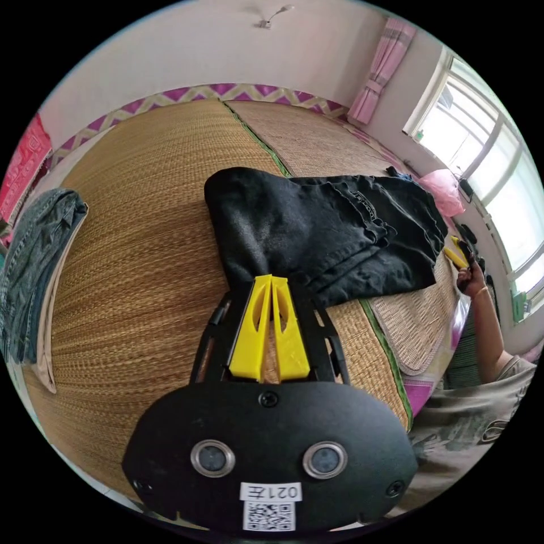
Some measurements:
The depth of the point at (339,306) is 19.8 centimetres.
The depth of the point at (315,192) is 27.4 centimetres.
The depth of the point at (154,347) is 13.3 centimetres.
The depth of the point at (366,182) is 33.9 centimetres.
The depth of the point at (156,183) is 23.0 centimetres.
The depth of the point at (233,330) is 7.9 centimetres.
